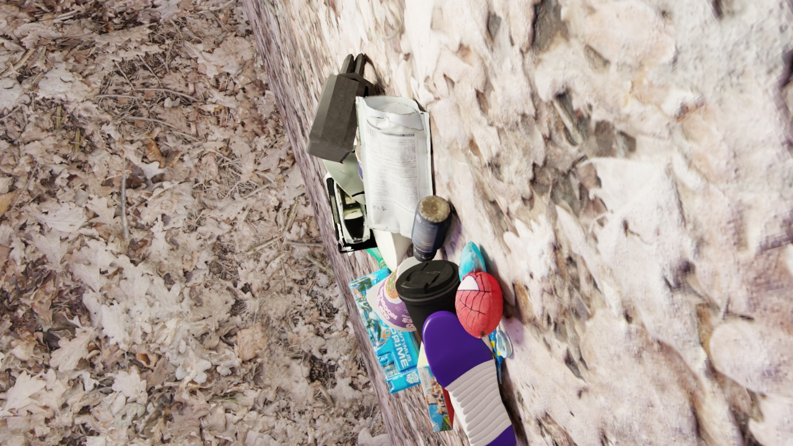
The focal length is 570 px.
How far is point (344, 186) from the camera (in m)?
1.367
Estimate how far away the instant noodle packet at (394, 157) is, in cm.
94.1
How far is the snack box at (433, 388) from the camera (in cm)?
109.9
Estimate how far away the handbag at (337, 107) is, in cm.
108.5
